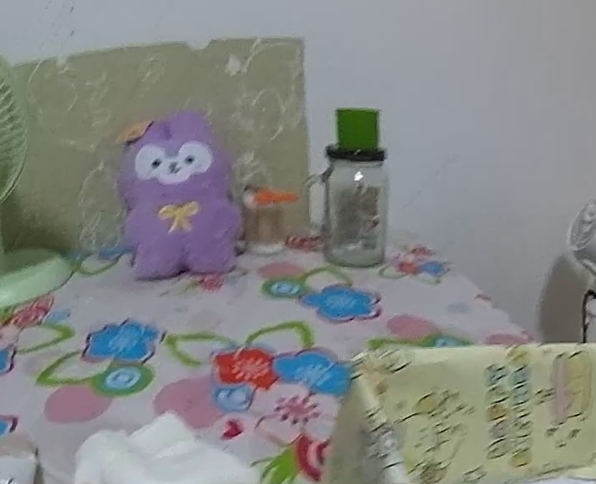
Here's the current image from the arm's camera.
Operator: Looking at this photo, what's the depth of point <436, 420>? (in cm) A rough figure will do.
Robot: 23
Operator: Checking: how far is point <431, 165> from my camera right now? (in cm) A rough figure will do.
Robot: 76
Operator: Estimate how far from the lens point <262, 259> is. (in cm) A rough figure will do.
Robot: 64
Operator: the depth at point <128, 205>? (in cm) A rough figure will do.
Robot: 60
Operator: At what distance from the camera does point <174, 87> appear? (in cm) A rough figure will do.
Robot: 66
Operator: How much farther away does point <239, 389> sit than point <217, 442>? (in cm) A rough figure will do.
Robot: 6
